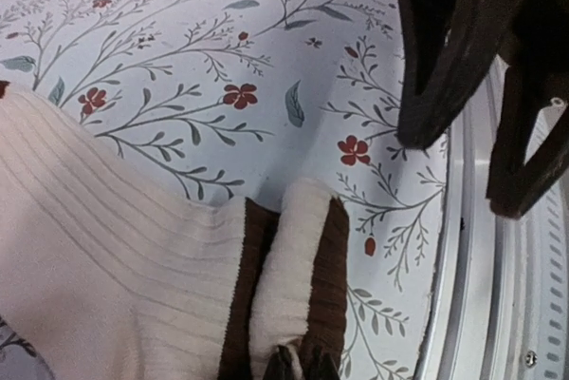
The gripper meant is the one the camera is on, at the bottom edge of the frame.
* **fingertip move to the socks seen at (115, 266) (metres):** 0.065 left; 0.025 up; 0.017 forward
